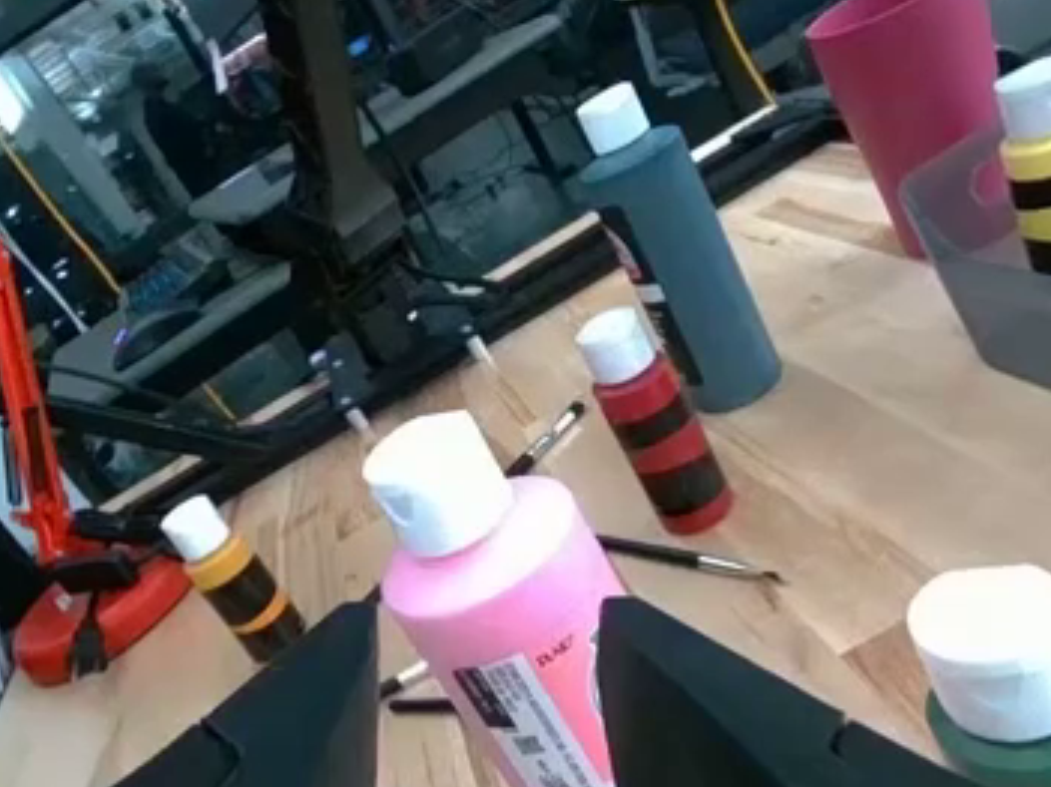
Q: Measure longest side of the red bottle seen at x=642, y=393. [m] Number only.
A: 0.11
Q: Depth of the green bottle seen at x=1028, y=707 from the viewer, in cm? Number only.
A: 17
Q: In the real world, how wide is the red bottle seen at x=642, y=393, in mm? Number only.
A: 31
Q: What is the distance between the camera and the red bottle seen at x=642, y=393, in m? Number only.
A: 0.40
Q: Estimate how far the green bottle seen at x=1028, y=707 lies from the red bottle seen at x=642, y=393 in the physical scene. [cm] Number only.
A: 24
